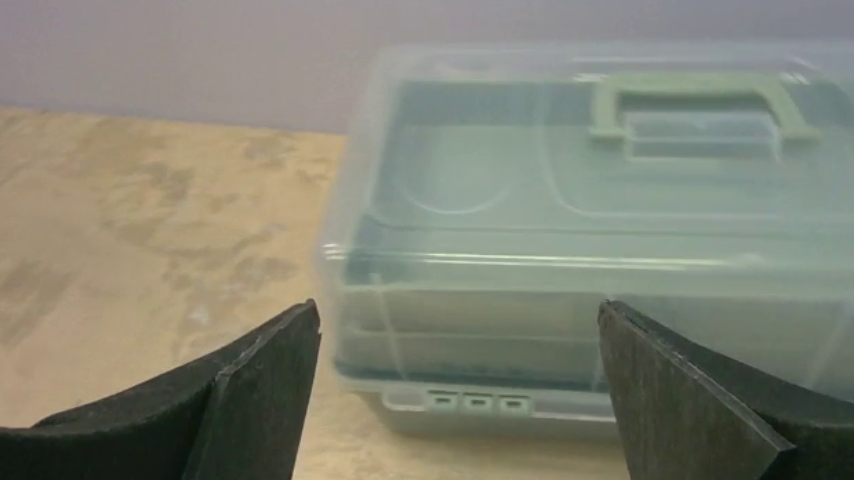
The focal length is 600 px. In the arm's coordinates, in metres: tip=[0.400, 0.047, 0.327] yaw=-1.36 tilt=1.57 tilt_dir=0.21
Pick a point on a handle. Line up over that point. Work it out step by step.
Handle: at (665, 84)
Spot straight below the gripper: (482, 477)
Offset right in the picture ≈ 0.118 m
Offset up in the picture ≈ 0.212 m
Picture right, in the arm's axes = (cos(yaw), sin(yaw)) = (cos(-1.36), sin(-1.36)) = (0.209, -0.978)
Picture up, in the arm's axes = (-sin(yaw), cos(yaw)) = (0.978, 0.209)
Move = offset right × picture right + offset up × picture up = 0.118 × (0.209, -0.978) + 0.212 × (0.978, 0.209) = (0.232, -0.071) m
New position = tip + move = (0.400, 0.047) + (0.232, -0.071) = (0.632, -0.024) m
Distance to move = √(0.232² + (-0.071)²) = 0.243 m
Lined up before the move (within 0.02 m)? 0.243 ≥ 0.02, so no
